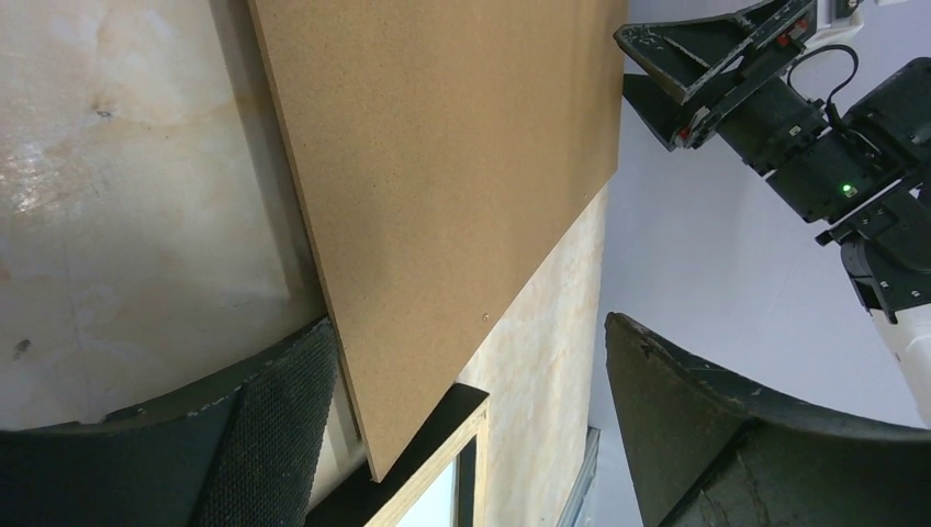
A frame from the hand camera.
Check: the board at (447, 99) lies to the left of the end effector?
Yes
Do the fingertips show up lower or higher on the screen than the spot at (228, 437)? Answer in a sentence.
In the picture, the fingertips appear higher than the spot at (228, 437).
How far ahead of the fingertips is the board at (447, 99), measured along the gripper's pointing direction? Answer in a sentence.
Counting only the direction the gripper points, the board at (447, 99) is ahead of the jaw tips by 9.0 cm.
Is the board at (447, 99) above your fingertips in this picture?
Yes.
